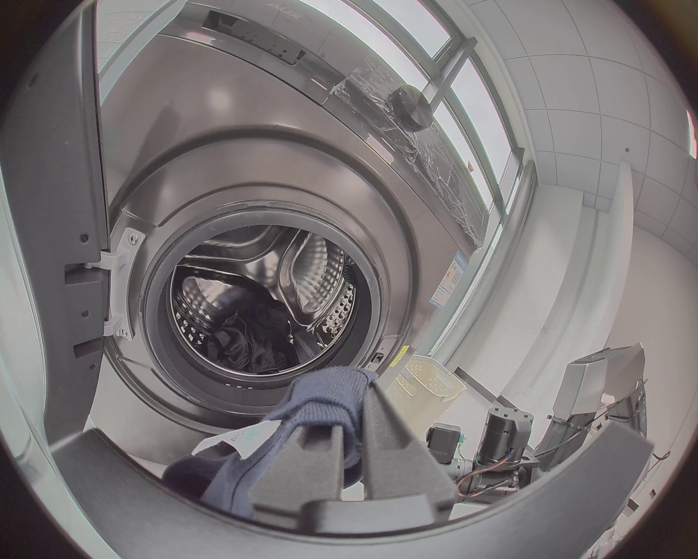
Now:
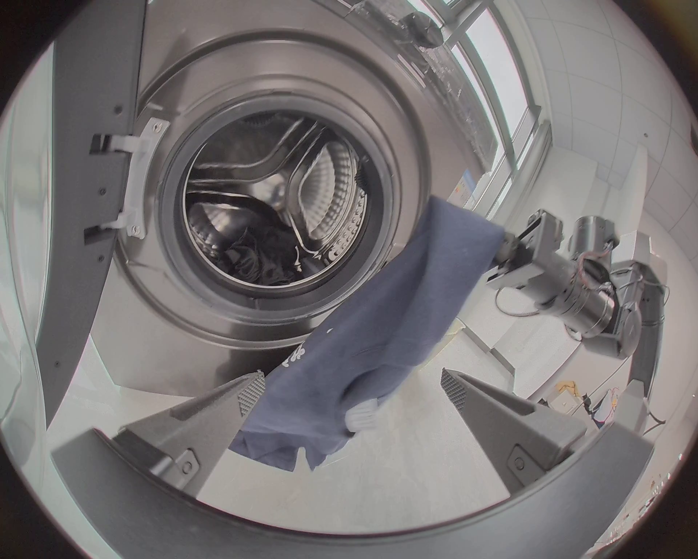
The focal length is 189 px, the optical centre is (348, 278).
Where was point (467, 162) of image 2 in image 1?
[458, 245]
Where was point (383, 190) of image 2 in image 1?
[370, 292]
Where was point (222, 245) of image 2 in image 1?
[214, 320]
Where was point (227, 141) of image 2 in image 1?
hidden
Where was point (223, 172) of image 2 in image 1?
[213, 249]
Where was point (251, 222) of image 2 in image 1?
[243, 296]
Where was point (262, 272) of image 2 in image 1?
[251, 358]
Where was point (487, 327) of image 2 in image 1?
[491, 377]
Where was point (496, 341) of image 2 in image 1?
[503, 386]
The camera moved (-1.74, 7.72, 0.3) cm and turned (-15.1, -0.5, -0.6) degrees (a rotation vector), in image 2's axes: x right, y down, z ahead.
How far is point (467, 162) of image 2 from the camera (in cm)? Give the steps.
Same point in image 1: (458, 245)
Lens distortion: too large to triangulate
Estimated depth ≈ 28.0 cm
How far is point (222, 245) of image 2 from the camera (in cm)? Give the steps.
Same point in image 1: (214, 320)
Lens distortion: too large to triangulate
Estimated depth ≈ 44.7 cm
